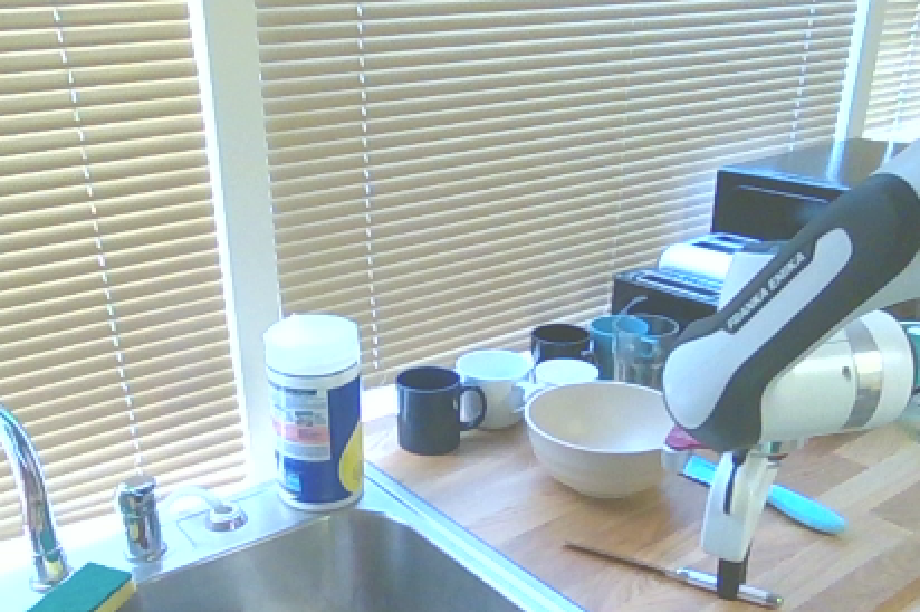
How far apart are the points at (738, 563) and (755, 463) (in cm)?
12.0
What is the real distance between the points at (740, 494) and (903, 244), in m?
0.294
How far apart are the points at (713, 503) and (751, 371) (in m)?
0.184
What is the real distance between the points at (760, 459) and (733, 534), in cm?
7.2
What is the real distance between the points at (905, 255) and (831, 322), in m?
0.062
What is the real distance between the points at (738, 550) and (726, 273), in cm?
23.1
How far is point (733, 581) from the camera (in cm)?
82.9
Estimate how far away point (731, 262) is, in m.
0.734
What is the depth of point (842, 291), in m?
0.517
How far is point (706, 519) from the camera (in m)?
0.745
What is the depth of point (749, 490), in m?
0.724
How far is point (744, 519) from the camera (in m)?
0.728
